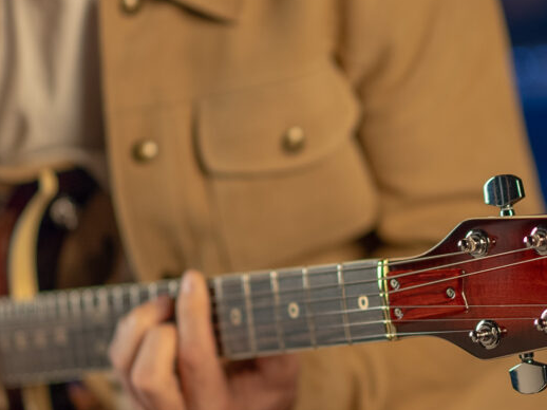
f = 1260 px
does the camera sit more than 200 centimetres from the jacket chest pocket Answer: No
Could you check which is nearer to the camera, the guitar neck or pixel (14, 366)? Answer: The guitar neck is closer.
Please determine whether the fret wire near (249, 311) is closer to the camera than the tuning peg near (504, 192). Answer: No
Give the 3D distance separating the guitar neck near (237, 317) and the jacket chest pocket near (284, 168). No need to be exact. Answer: My estimate is 16 centimetres.
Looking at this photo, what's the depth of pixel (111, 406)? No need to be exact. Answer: 100 centimetres.
